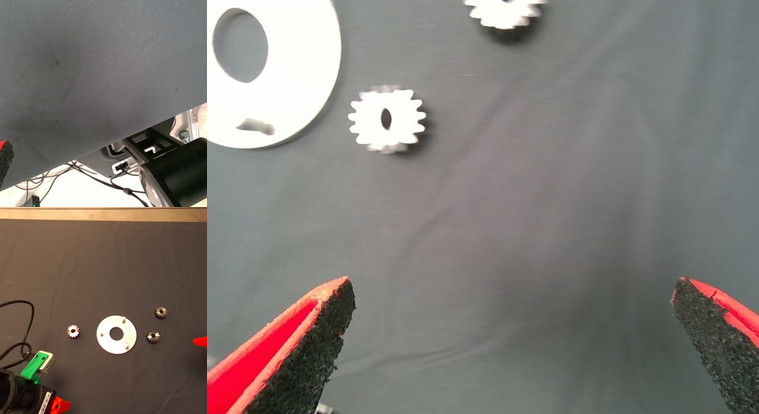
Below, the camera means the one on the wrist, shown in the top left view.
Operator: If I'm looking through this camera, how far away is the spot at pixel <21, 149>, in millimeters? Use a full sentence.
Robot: The distance from the camera to the spot at pixel <21, 149> is 166 millimeters.
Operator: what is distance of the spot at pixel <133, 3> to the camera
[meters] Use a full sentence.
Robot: Along the camera's viewing axis, the spot at pixel <133, 3> is 0.149 meters out.
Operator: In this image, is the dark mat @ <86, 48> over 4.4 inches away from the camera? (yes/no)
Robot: Yes
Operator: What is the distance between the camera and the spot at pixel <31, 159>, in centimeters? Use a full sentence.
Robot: From where the picture was taken, the spot at pixel <31, 159> is about 17.2 centimeters away.
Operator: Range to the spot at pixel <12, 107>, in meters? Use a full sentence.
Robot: The camera sees the spot at pixel <12, 107> at a depth of 0.151 meters.
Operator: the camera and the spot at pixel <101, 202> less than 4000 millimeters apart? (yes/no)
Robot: Yes
